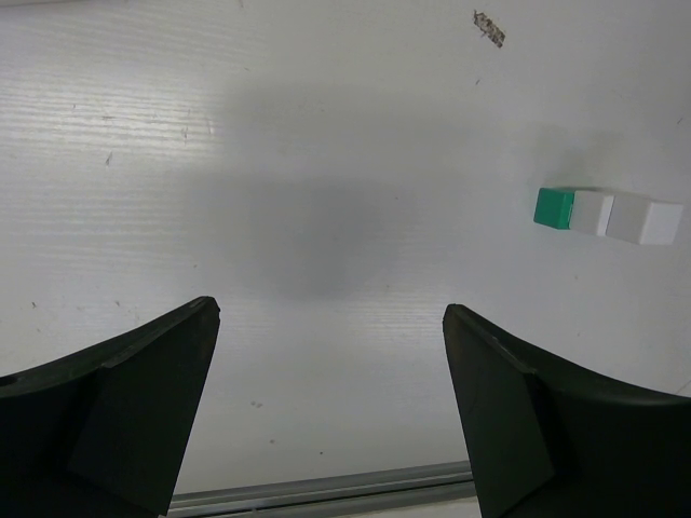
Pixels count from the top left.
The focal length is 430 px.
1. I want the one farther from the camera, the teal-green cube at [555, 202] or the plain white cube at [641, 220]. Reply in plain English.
The teal-green cube, by depth.
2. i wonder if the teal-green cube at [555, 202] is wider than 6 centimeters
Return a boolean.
False
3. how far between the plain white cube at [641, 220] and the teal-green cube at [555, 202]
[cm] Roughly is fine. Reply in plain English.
Somewhere around 7 centimeters.
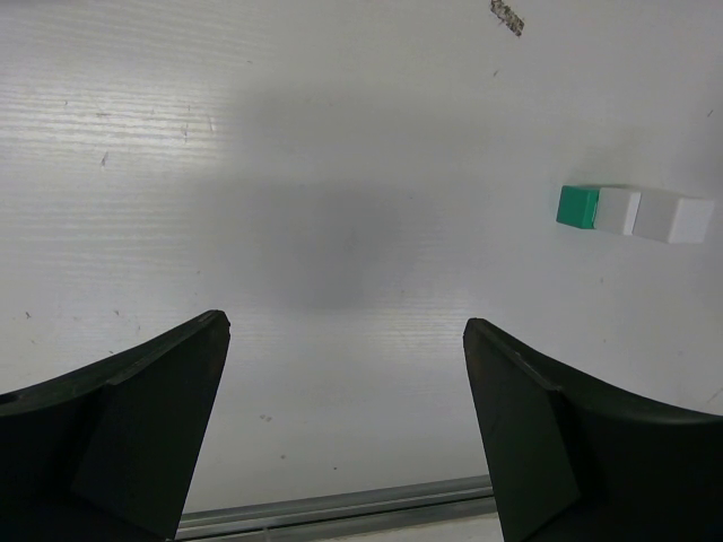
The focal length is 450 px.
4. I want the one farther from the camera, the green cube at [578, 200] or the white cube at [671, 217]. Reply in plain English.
The green cube, by depth.
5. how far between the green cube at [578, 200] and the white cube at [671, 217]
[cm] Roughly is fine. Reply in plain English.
Somewhere around 7 centimeters.
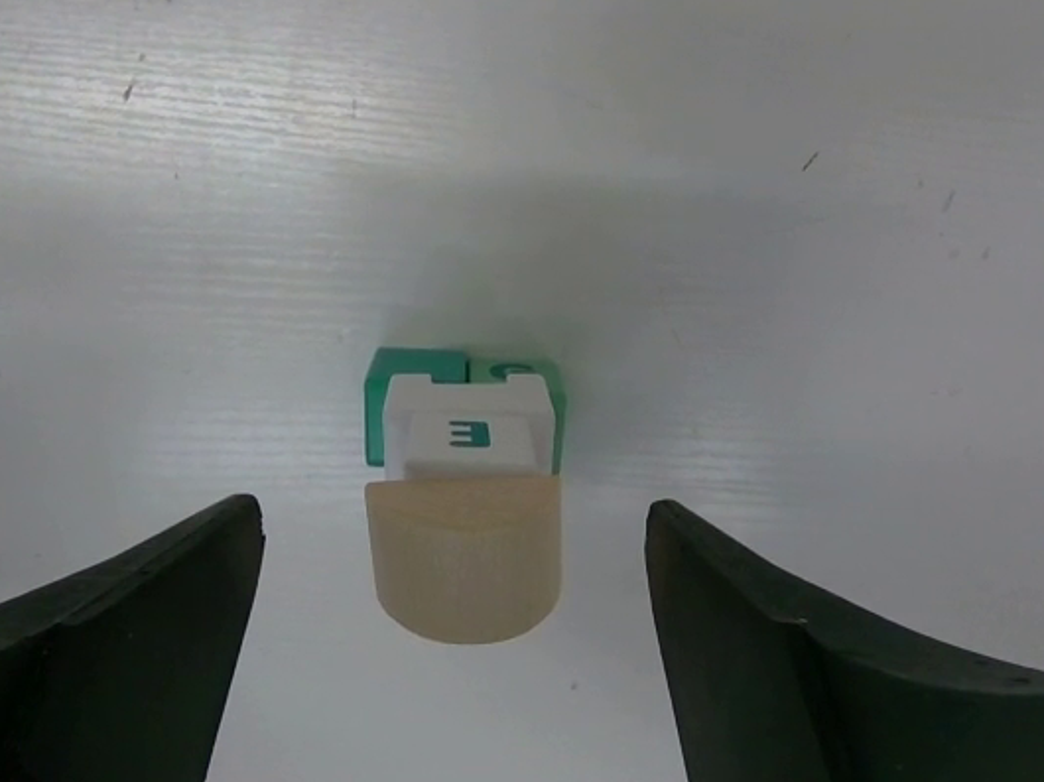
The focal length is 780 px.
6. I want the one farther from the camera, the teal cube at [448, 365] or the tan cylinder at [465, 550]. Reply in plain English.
The teal cube, by depth.
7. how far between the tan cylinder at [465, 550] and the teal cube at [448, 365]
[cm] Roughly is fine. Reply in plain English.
Somewhere around 10 centimeters.
